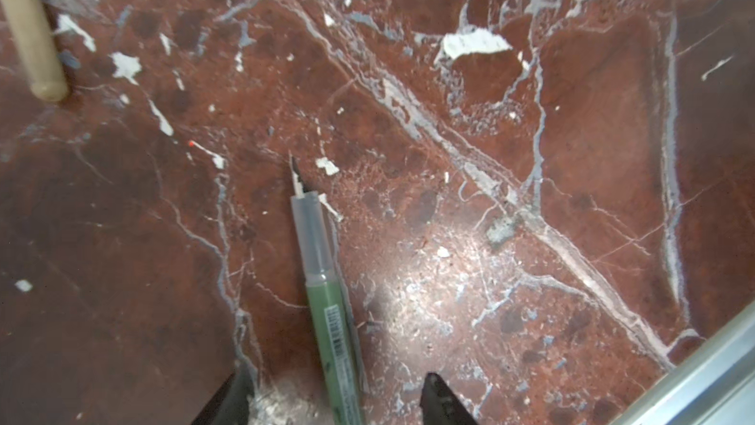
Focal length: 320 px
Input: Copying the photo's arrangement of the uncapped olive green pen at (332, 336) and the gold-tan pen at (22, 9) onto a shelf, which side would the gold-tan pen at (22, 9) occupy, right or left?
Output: left
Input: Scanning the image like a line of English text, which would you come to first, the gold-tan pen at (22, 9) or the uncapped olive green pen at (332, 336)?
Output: the gold-tan pen
